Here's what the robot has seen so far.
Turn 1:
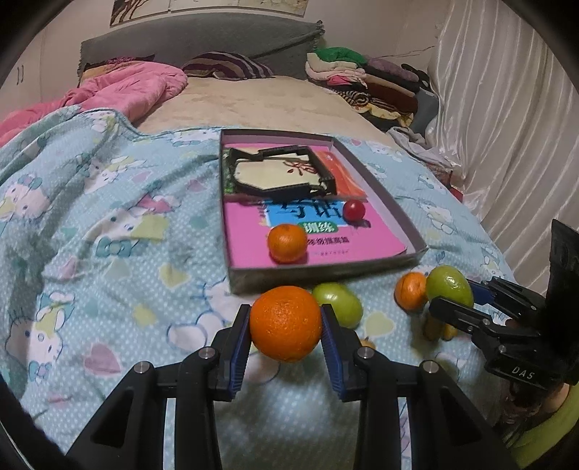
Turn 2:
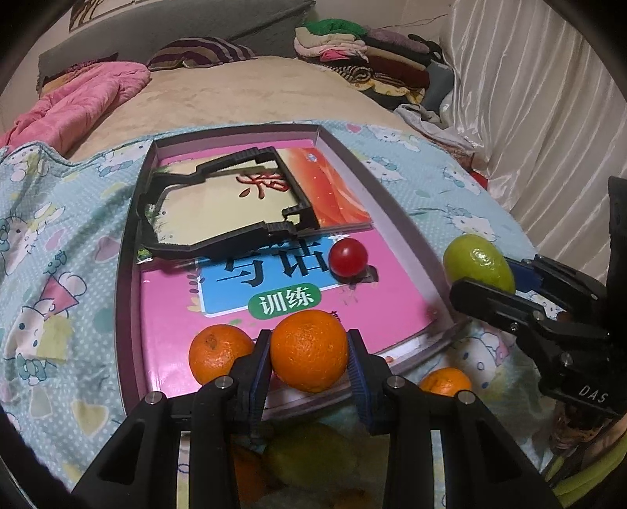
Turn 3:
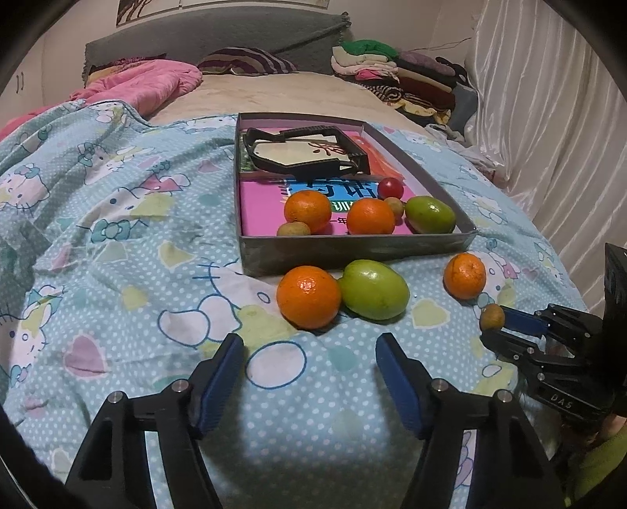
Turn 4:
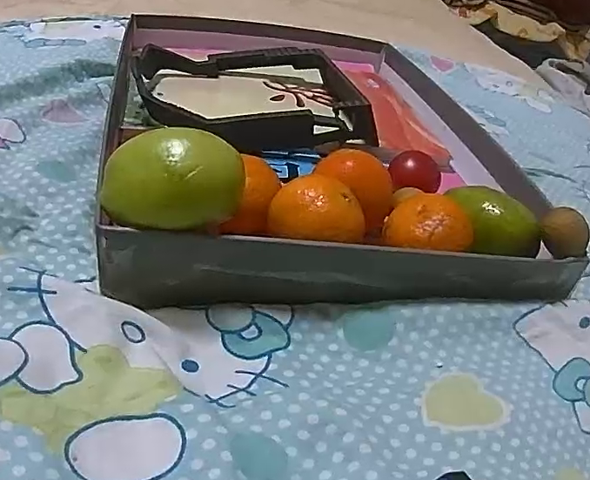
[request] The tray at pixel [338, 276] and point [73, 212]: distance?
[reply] 11.9 cm
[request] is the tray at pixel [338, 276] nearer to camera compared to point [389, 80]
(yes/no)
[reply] yes
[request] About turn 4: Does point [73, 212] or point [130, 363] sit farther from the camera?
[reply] point [73, 212]
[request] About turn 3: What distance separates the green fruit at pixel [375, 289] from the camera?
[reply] 14.7 cm
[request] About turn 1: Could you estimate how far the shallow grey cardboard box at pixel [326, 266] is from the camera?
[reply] 18.5 cm
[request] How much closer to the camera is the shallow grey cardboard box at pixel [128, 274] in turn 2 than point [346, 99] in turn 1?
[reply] 111.6 cm
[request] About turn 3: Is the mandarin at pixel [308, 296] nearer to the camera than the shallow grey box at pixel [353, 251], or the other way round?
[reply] the mandarin
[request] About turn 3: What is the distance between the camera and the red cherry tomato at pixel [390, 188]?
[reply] 23.4 cm
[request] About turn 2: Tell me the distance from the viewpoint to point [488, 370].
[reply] 14.6 cm
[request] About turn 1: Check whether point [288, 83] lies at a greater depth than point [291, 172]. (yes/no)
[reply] yes
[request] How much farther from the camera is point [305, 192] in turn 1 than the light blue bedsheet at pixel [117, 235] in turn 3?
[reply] 11.1 cm
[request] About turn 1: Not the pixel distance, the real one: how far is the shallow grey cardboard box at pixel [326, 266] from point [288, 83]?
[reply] 140.5 cm
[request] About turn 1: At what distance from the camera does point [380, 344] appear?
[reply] 17.7 cm
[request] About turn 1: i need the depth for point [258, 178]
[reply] 28.5 cm
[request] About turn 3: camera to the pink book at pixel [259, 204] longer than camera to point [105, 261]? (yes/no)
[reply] yes
